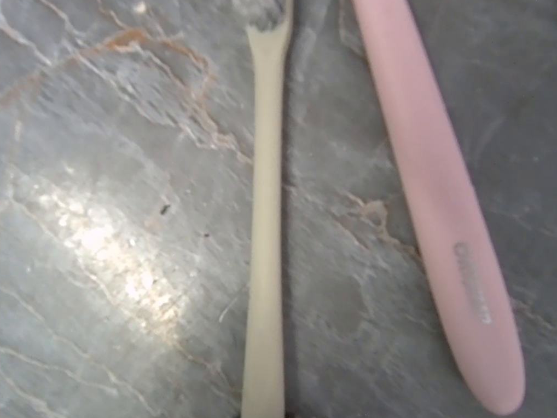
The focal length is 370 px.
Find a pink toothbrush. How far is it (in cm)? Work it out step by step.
Position in the image: (468, 288)
Endpoints: (400, 175), (461, 157)
Span in pixels = sqrt((461 - 400)^2 + (175 - 157)^2) = 64 px
Actual span: about 1.3 cm
Distance from the camera = focal length * actual span / span in pixels = 370 * 1.3 / 64 = 7.5 cm
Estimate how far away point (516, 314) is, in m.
0.091
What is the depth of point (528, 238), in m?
0.088
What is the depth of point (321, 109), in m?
0.086
